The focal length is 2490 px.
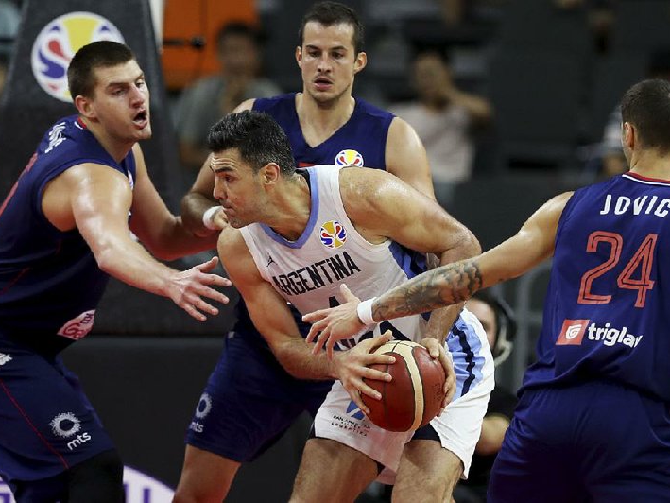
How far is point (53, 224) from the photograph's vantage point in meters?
10.2

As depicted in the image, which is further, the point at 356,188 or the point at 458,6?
the point at 458,6

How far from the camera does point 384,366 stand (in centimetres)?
928

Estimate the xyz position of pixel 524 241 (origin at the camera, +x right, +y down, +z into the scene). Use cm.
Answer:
(69, -4, 911)

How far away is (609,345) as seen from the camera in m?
8.78

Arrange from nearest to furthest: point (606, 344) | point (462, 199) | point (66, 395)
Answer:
point (606, 344)
point (66, 395)
point (462, 199)

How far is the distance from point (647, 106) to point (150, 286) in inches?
76.2

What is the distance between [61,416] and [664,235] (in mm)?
2871

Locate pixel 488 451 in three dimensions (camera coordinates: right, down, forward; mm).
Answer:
(762, 995, 12419)

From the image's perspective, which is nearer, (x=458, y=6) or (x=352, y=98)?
(x=352, y=98)

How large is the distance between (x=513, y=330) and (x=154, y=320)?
6.42 ft

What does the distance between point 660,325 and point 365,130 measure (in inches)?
121

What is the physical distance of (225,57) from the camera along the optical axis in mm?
18636

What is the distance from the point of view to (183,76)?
885 inches

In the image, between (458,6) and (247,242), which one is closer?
(247,242)

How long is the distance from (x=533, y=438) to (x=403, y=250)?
4.52 feet

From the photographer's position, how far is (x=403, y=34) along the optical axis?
24004 mm

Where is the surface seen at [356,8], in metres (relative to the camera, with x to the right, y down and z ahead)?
(0.19, -2.15, 22.16)

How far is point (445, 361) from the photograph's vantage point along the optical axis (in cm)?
933

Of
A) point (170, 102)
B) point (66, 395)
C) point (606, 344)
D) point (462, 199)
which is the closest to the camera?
point (606, 344)

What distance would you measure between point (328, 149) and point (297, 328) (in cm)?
123

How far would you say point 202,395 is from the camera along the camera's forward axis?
11559 millimetres

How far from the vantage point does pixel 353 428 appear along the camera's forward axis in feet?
33.7
